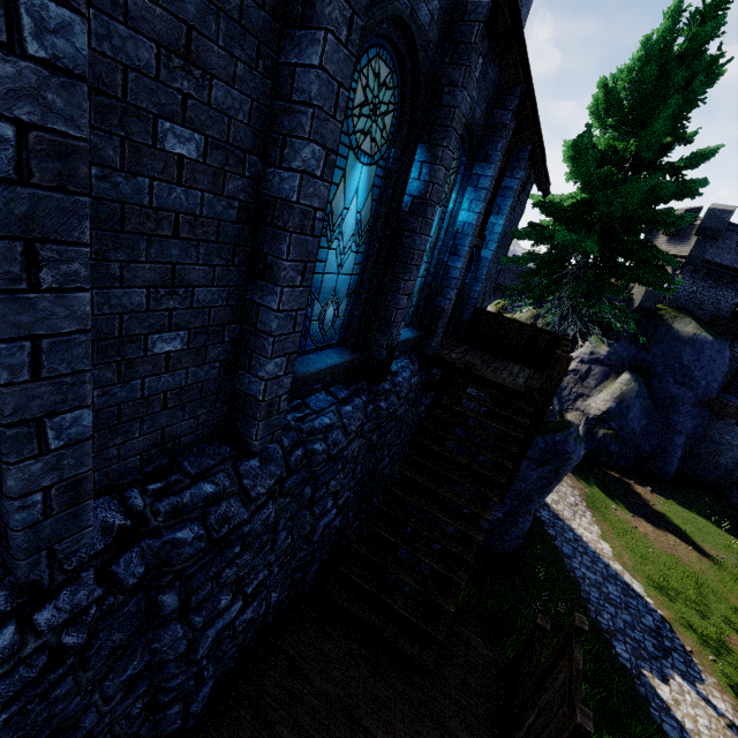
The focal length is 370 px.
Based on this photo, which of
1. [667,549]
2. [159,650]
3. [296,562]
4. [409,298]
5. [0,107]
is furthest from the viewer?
[667,549]

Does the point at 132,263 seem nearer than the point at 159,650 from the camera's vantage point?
Yes

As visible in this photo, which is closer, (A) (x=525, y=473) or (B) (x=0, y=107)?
(B) (x=0, y=107)

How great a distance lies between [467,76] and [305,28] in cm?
318

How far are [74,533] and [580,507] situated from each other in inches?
858

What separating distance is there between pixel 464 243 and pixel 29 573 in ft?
27.6

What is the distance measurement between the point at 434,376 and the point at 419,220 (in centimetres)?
611

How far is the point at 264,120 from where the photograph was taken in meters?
3.06

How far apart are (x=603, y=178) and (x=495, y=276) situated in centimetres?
469

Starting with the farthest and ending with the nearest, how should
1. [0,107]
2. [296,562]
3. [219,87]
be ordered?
[296,562], [219,87], [0,107]

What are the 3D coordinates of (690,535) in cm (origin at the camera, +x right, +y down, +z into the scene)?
(1679, 871, 1930)

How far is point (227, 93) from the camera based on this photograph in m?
2.71

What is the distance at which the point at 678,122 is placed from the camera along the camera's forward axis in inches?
412

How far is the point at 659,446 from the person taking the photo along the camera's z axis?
81.4 feet

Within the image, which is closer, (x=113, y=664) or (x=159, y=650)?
(x=113, y=664)

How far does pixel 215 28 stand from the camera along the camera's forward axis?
2471mm

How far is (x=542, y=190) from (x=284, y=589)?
633 inches

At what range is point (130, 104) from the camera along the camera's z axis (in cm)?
223

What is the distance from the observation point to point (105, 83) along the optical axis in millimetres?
2090

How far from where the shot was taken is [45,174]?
5.54ft

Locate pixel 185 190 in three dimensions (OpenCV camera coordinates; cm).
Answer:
(-135, -131, 271)

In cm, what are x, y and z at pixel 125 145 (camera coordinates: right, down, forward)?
(-151, -138, 229)

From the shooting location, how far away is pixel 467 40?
16.1 ft
